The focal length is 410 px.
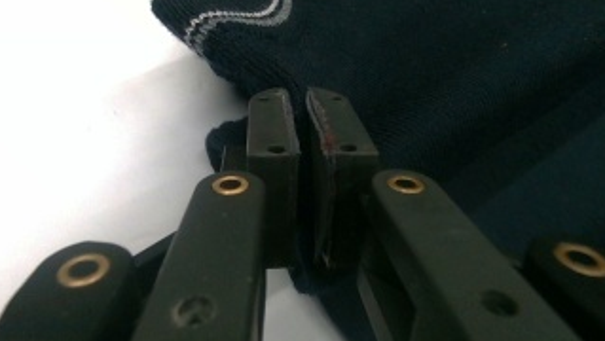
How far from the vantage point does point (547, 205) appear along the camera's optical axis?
0.167m

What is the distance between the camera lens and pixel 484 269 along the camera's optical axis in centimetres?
6.1

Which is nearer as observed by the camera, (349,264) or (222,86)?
(349,264)

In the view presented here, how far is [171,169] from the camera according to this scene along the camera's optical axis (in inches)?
5.66

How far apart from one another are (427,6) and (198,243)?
177 millimetres

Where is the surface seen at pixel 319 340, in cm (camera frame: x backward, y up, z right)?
(-12.3, -5.0, 0.5)

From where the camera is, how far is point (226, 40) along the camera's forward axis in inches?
5.12

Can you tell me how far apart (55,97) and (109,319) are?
0.413 feet

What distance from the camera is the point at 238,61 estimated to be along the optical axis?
130 mm

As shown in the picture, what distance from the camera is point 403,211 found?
74 mm

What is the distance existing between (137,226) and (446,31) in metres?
0.155

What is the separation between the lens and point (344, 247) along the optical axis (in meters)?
0.093

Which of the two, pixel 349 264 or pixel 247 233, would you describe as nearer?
pixel 247 233

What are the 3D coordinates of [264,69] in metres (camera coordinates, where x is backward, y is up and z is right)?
(-0.130, 0.033, -0.012)

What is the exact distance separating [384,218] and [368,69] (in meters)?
0.107

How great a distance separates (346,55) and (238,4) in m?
0.048

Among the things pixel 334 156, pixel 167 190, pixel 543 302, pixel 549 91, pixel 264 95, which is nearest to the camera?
pixel 543 302

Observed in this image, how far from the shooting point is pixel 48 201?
13.0 cm

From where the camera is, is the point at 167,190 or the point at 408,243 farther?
the point at 167,190

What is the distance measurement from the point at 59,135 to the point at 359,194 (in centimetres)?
11.4

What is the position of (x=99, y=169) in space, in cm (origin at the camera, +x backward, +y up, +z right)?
(-13.9, 0.0, -7.1)

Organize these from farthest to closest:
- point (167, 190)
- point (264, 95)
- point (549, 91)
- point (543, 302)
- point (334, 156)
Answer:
point (549, 91)
point (167, 190)
point (264, 95)
point (334, 156)
point (543, 302)

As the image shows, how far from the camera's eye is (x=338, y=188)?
0.088 meters
